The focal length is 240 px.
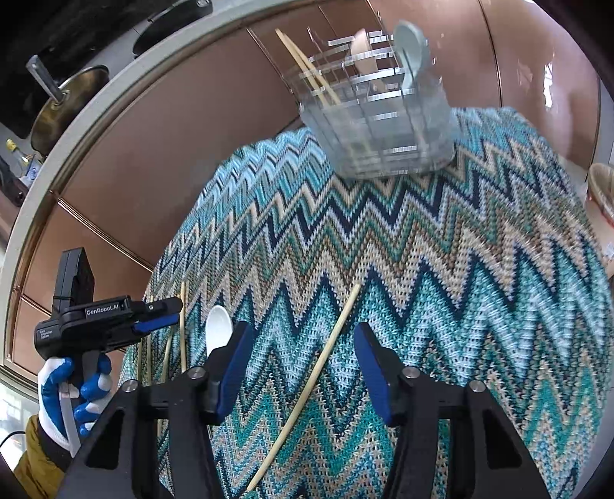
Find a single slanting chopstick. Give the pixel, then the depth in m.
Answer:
[318,366], 0.160 m

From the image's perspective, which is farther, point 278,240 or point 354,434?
point 278,240

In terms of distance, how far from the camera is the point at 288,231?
0.251m

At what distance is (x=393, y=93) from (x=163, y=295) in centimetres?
38.7

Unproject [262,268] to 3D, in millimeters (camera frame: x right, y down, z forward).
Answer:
(-43, 1, 243)

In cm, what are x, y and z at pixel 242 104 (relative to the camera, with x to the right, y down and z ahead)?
(-14.3, -37.9, 44.1)

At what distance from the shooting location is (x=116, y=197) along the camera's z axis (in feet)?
1.158

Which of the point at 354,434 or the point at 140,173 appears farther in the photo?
the point at 140,173

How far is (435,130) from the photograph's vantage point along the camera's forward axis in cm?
16.1

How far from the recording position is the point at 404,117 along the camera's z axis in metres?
0.156

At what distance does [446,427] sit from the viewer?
95 millimetres

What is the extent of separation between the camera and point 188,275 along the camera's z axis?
309mm

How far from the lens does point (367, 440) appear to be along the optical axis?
0.384ft

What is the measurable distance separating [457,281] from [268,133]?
0.549m

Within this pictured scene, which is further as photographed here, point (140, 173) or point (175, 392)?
point (140, 173)

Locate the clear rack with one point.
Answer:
[379,119]

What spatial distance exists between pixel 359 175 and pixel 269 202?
0.125m

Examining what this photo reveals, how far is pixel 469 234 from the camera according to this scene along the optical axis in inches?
5.96

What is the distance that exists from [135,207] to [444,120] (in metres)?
0.537
